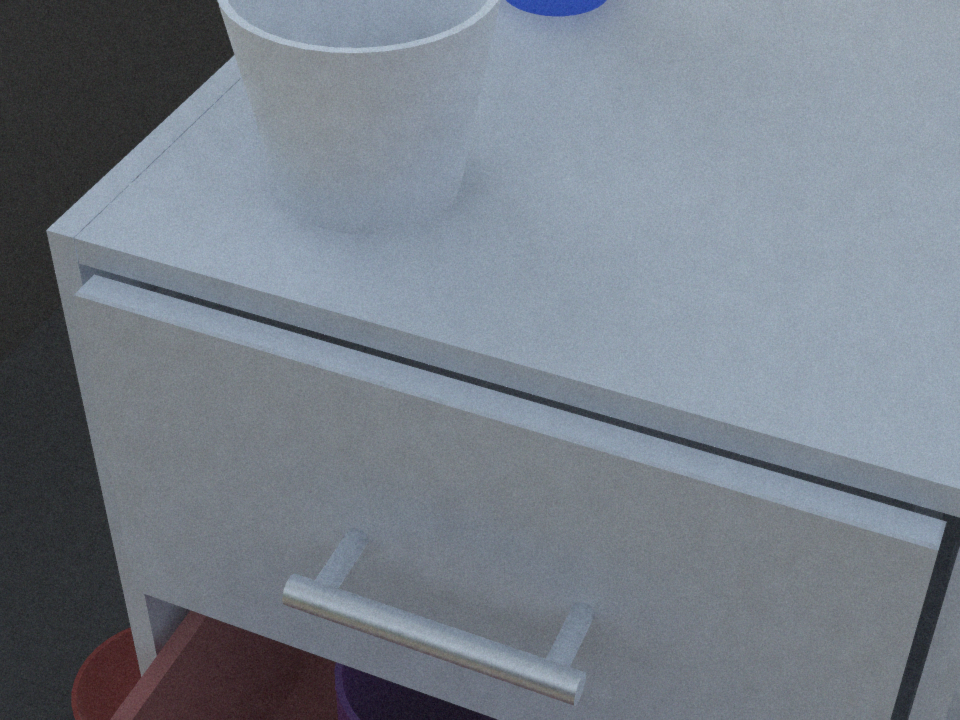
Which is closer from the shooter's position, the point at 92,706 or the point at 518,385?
the point at 518,385

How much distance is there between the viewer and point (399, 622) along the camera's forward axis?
1.670 ft

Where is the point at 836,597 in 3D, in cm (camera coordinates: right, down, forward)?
(10.5, 7.0, 46.9)

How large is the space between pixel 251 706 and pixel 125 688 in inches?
10.82

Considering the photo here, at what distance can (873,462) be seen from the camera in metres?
0.449

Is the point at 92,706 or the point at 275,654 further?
the point at 92,706

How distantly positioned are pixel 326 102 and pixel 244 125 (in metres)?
0.101

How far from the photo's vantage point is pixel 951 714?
938mm

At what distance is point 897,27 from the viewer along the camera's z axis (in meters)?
0.636

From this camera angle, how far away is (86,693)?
962 mm

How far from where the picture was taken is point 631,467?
47.1 cm

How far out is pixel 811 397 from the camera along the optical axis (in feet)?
1.541

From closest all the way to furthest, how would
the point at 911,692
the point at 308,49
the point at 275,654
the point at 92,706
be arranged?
the point at 308,49 → the point at 911,692 → the point at 275,654 → the point at 92,706

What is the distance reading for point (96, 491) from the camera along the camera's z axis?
3.713 ft

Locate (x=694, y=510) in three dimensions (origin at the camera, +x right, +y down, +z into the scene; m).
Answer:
(0.063, 0.044, 0.471)

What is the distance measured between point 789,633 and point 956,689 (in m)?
0.485

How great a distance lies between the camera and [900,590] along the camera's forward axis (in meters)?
0.457

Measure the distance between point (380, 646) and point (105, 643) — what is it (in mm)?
447

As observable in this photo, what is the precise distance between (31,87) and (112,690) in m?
0.461

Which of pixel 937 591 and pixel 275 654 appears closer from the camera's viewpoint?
pixel 937 591

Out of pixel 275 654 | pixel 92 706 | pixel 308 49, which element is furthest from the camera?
pixel 92 706

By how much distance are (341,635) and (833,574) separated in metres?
0.198

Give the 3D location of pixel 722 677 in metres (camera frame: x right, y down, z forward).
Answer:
(0.078, 0.102, 0.512)
